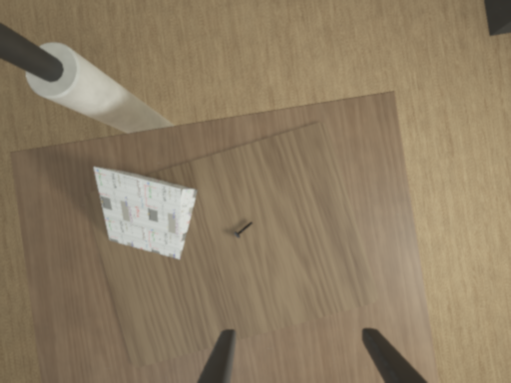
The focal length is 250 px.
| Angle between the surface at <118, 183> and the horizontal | 34 deg |
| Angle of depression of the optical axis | 88 deg |
